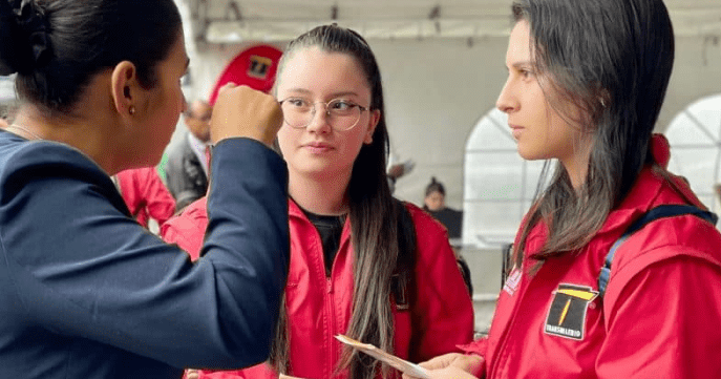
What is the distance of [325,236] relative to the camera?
1783mm

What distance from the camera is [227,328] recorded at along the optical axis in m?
0.89

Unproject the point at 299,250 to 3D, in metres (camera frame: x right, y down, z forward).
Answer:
(-0.14, 0.14, 1.67)

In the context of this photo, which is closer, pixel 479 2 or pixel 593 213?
pixel 593 213

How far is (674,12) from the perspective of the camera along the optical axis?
22.7 ft

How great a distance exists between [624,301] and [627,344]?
63mm

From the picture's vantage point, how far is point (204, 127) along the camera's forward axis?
19.4ft

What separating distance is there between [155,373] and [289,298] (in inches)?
24.3

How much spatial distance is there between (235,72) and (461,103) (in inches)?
90.0

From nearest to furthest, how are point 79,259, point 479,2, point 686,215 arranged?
1. point 79,259
2. point 686,215
3. point 479,2

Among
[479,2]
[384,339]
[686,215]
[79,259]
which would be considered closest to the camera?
[79,259]

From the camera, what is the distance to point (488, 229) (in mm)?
7893

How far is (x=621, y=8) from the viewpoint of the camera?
1.20 m

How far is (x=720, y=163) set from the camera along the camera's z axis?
7.80 meters

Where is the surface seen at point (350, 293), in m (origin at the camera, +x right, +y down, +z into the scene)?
(-0.02, 0.23, 1.65)

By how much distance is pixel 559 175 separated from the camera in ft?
4.97

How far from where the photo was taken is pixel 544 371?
4.07 feet

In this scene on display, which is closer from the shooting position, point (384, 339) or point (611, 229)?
point (611, 229)

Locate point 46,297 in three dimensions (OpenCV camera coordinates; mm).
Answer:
(-371, 128, 874)

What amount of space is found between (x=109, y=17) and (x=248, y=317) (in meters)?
0.44

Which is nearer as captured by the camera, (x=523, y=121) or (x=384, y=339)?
(x=523, y=121)

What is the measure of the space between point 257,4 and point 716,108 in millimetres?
4672

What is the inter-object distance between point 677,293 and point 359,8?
238 inches
